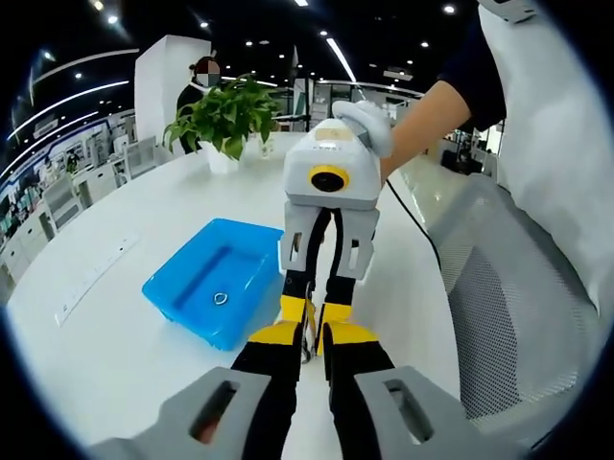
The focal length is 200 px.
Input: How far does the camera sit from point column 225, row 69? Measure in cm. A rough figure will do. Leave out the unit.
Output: 347
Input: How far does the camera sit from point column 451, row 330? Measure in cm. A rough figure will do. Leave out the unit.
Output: 18
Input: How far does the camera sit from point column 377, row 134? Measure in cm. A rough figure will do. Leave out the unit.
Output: 13
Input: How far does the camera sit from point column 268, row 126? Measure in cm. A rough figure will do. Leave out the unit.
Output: 60
